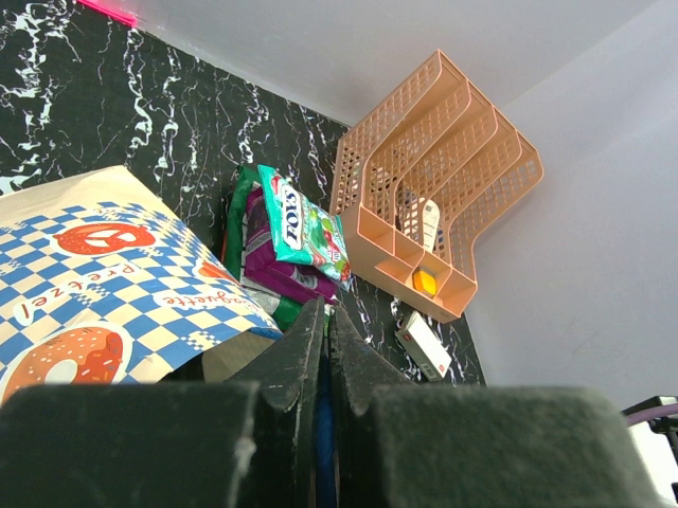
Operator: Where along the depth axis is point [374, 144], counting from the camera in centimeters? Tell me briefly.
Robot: Approximately 76.4 centimeters.
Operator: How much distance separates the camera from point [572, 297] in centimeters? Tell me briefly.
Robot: It's 81.2 centimeters away.
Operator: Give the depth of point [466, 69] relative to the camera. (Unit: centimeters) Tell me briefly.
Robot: Maybe 89.7 centimeters.
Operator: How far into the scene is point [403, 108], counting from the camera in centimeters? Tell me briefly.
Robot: 74.5 centimeters.
